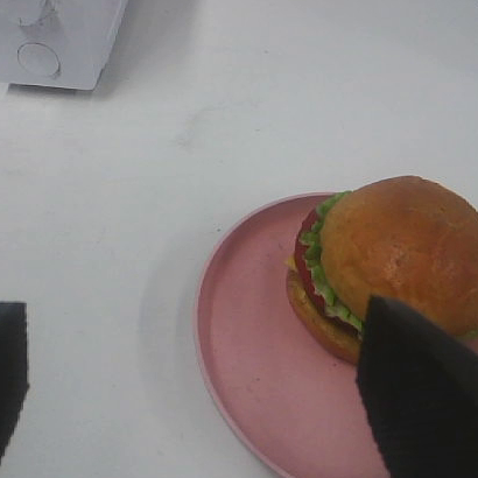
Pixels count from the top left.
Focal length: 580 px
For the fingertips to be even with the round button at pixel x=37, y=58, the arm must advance 41 cm.
